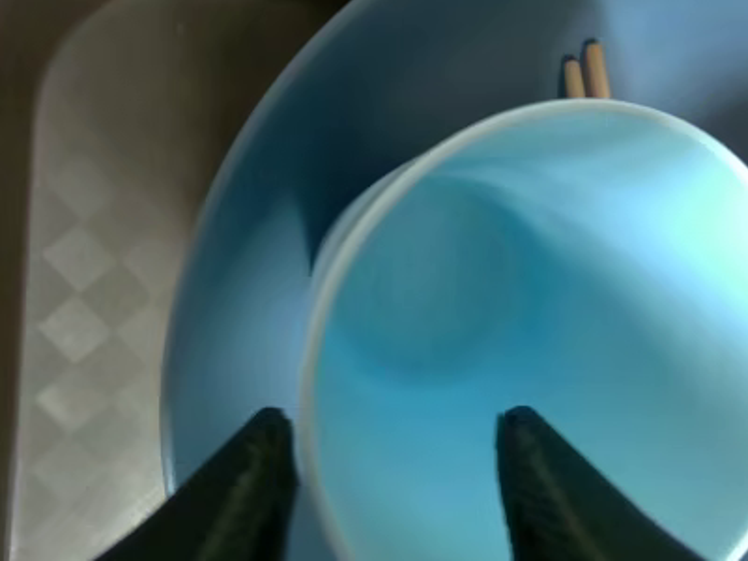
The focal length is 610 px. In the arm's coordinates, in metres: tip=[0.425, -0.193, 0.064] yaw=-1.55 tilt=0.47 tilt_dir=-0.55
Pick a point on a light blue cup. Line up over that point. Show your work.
Light blue cup: at (573, 318)
Going straight down, the gripper lands at: (329, 353)
Gap right in the picture ≈ 0.049 m
Gap up in the picture ≈ 0.011 m
Picture right, in the arm's axes = (cos(yaw), sin(yaw)) = (cos(-1.55), sin(-1.55)) = (0.021, -1.000)
Picture up, in the arm's axes = (-sin(yaw), cos(yaw)) = (1.000, 0.021)
Move = gap right * picture right + gap up * picture up = 0.049 * (0.021, -1.000) + 0.011 * (1.000, 0.021) = (0.012, -0.049) m
Goal = tip + move = (0.425, -0.193) + (0.012, -0.049) = (0.437, -0.242) m
Distance to move = sqrt(0.012^2 + (-0.049)^2) = 0.050 m
Lined up before the move (within 0.02 m)? 0.050 >= 0.02, so no
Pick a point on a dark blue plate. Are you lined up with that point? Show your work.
Dark blue plate: at (346, 150)
Going straight down, the gripper lands at: (329, 353)
Gap right in the picture ≈ 0.001 m
Gap up in the picture ≈ 0.047 m
Picture right, in the arm's axes = (cos(yaw), sin(yaw)) = (cos(-1.55), sin(-1.55)) = (0.021, -1.000)
Picture up, in the arm's axes = (-sin(yaw), cos(yaw)) = (1.000, 0.021)
Move = gap right * picture right + gap up * picture up = 0.001 * (0.021, -1.000) + 0.047 * (1.000, 0.021) = (0.047, 0.000) m
Goal = tip + move = (0.425, -0.193) + (0.047, 0.000) = (0.472, -0.193) m
Distance to move = sqrt(0.047^2 + 0.000^2) = 0.047 m
Lined up (within 0.02 m)? 0.047 >= 0.02, so no
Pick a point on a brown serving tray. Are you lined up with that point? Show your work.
Brown serving tray: at (32, 186)
Going straight down, the gripper lands at: (329, 353)
Gap right in the picture ≈ -0.067 m
Gap up in the picture ≈ 0.038 m
Picture right, in the arm's axes = (cos(yaw), sin(yaw)) = (cos(-1.55), sin(-1.55)) = (0.021, -1.000)
Picture up, in the arm's axes = (-sin(yaw), cos(yaw)) = (1.000, 0.021)
Move = gap right * picture right + gap up * picture up = -0.067 * (0.021, -1.000) + 0.038 * (1.000, 0.021) = (0.037, 0.068) m
Goal = tip + move = (0.425, -0.193) + (0.037, 0.068) = (0.462, -0.125) m
Distance to move = sqrt(0.037^2 + 0.068^2) = 0.077 m
Lined up (within 0.02 m)? 0.077 >= 0.02, so no
